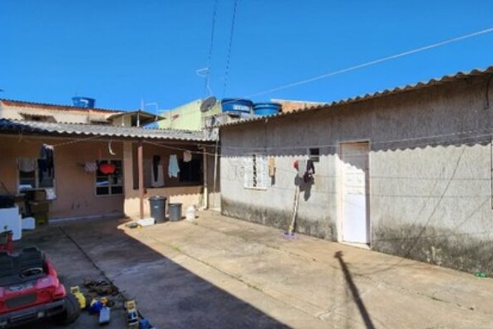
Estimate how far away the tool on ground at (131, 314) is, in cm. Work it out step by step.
Opposite edges: (129, 299), (134, 325)
Actual size ≈ 32.2 cm
Size in the image = √((134 - 129)² + (325 - 299)²) = 26 px
Focal length ≈ 360 px
Depth = focal length × actual size / size in the image = 360 × 32.2 / 26 = 445.8 cm
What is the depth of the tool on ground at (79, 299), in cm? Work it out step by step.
Opposite edges: (72, 286), (85, 308)
Actual size ≈ 35.3 cm
Size in the image = √((85 - 72)² + (308 - 286)²) = 26 px
Depth = focal length × actual size / size in the image = 360 × 35.3 / 26 = 488.8 cm
